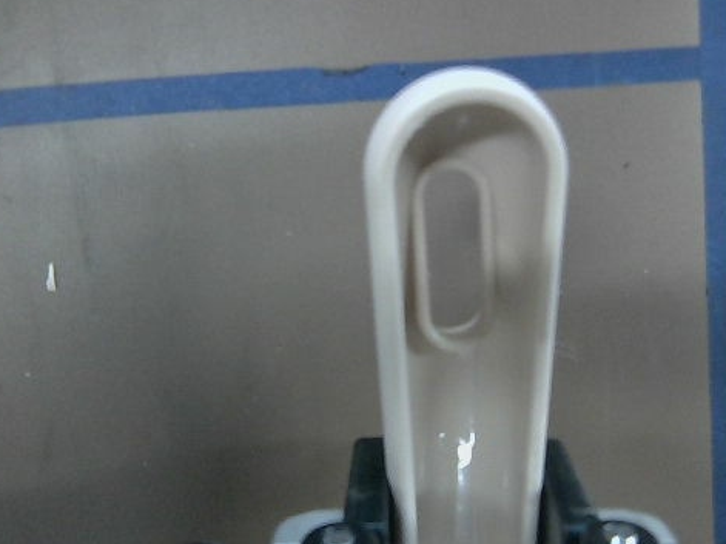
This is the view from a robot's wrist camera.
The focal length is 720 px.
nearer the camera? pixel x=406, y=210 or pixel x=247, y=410 Pixel x=406, y=210.
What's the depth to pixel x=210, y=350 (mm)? About 216 mm.
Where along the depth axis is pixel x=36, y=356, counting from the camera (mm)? About 215 mm.
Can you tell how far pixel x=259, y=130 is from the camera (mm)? About 210 mm.
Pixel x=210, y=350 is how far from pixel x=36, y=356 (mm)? About 50 mm.
